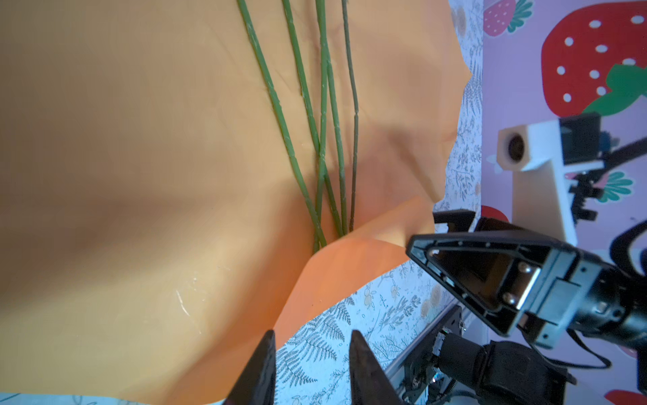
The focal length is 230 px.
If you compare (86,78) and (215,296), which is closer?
(86,78)

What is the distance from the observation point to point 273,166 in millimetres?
183

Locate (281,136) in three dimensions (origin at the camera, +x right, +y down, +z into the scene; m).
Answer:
(-0.027, -0.058, 0.186)

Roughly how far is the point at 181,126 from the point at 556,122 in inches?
9.32

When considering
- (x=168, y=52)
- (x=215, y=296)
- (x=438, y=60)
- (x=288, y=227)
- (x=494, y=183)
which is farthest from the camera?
(x=494, y=183)

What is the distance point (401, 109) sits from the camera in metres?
0.295

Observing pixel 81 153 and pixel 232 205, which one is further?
pixel 232 205

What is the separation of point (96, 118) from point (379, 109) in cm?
25.1

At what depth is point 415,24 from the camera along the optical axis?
303 mm

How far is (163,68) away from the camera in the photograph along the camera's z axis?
13.5 centimetres

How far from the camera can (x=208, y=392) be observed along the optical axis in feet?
0.523

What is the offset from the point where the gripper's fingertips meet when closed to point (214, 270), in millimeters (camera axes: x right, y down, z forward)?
(-70, -12, 66)

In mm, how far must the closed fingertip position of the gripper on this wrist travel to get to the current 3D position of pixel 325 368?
175

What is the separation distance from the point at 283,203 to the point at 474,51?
511 mm

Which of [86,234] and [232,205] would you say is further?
[232,205]

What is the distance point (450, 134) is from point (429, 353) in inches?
13.48

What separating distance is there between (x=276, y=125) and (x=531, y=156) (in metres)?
0.178

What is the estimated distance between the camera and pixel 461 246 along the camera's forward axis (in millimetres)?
156

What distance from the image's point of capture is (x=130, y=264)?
0.131 m

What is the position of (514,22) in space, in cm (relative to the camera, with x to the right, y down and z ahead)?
(41.3, -36.6, 46.7)

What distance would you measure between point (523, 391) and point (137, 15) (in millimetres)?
500

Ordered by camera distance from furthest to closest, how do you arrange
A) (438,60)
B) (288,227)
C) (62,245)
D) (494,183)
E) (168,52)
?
(494,183), (438,60), (288,227), (168,52), (62,245)

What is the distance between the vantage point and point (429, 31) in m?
0.326

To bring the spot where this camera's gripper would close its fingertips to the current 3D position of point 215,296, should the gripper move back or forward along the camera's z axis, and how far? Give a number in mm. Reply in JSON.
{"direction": "forward", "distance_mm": 67}

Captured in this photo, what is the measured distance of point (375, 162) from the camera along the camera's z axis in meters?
0.266

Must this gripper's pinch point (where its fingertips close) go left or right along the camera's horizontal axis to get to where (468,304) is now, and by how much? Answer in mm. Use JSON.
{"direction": "right", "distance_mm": 107}

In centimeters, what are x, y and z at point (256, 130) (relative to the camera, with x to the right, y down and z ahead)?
(-4.4, -5.8, 17.3)
